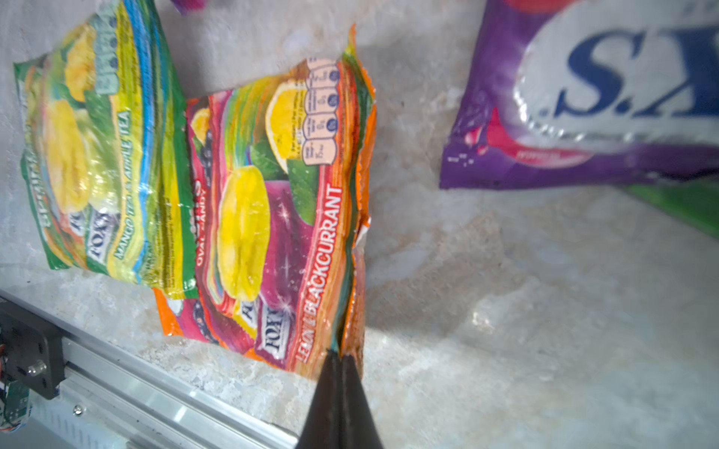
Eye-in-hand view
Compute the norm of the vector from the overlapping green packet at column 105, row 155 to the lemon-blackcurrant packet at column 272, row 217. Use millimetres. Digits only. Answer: 94
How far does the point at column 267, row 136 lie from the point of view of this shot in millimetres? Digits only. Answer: 95
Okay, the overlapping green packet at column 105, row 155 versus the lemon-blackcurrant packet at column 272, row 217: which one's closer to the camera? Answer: lemon-blackcurrant packet
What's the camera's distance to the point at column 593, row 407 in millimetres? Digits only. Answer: 107
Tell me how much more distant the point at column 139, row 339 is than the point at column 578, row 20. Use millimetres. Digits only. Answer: 127
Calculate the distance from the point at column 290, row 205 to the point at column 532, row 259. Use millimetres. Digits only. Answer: 102
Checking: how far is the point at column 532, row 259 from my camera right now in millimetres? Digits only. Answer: 105
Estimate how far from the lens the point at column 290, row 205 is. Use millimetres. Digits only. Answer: 92
